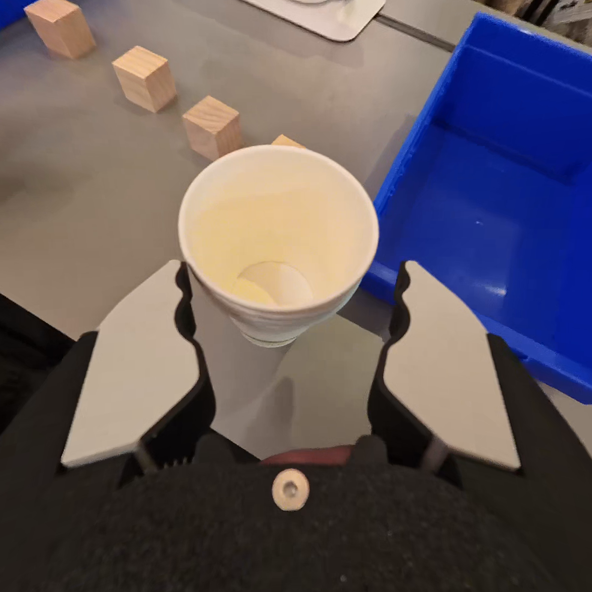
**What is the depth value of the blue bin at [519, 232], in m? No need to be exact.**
About 0.32 m from the camera.

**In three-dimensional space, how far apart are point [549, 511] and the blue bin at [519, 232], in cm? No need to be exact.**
roughly 34 cm

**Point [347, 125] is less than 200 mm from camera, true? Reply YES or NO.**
NO

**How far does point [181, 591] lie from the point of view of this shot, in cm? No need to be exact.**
4 cm or so.

